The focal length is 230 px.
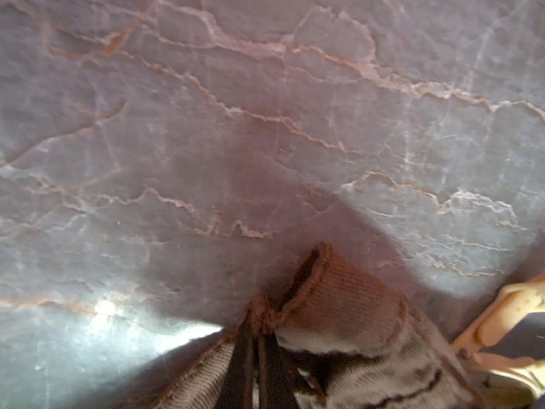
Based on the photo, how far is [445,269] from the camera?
4.52 inches

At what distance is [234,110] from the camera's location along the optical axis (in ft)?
0.268

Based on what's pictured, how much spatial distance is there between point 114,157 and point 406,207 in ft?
0.385

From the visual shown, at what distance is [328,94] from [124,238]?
9.1cm

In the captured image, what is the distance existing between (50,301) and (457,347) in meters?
0.181

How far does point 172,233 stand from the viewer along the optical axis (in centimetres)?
8.5

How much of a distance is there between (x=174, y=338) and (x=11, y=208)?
0.074 m

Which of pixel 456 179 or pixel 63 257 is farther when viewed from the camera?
pixel 456 179

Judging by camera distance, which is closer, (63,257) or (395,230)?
(63,257)

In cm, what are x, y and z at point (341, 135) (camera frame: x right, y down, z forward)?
(2.6, -2.5, 9.2)

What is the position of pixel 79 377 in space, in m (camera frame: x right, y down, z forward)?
(-0.079, 0.066, 0.088)

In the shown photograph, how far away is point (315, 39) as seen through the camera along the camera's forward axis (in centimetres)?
8.3

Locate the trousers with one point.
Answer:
(338, 304)

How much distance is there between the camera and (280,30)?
8.0 centimetres

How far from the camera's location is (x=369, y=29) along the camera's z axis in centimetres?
8.6

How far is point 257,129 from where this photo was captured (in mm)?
85

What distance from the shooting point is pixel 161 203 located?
82 millimetres
